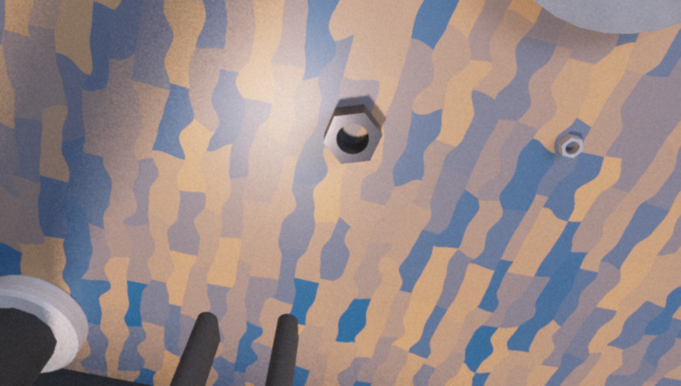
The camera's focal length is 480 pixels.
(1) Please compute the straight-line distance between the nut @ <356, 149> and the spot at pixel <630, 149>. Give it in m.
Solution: 0.181 m.
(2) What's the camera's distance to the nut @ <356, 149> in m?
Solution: 0.309 m.
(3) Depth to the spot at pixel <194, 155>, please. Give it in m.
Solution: 0.324 m.
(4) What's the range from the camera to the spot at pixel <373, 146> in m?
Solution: 0.300 m.
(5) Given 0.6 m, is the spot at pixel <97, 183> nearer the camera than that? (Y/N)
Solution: Y.
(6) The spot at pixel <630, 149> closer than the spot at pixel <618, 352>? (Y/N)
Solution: Y.
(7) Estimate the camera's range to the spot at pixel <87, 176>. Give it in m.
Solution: 0.333 m.
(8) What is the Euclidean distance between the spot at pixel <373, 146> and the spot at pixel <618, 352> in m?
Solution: 0.288 m.
